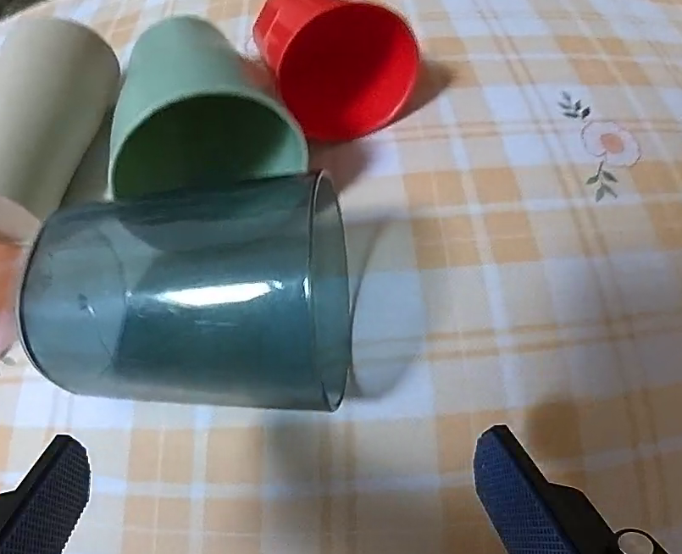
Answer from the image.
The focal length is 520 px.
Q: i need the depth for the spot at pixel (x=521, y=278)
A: 191 mm
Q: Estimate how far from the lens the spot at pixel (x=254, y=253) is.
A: 126 mm
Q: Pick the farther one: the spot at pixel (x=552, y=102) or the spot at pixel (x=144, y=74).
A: The spot at pixel (x=552, y=102)
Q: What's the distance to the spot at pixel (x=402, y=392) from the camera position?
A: 173 mm
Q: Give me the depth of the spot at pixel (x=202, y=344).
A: 128 mm
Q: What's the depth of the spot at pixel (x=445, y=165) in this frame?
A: 224 mm
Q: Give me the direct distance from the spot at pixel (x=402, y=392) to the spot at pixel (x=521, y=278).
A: 64 mm
